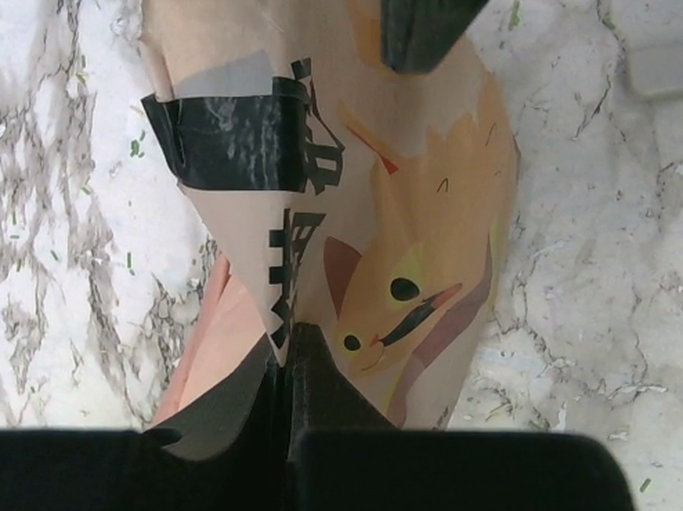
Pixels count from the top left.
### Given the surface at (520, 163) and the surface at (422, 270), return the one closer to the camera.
That's the surface at (422, 270).

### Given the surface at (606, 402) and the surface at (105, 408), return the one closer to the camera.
That's the surface at (606, 402).

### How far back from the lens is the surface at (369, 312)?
The camera is 15.9 centimetres from the surface at (369, 312).

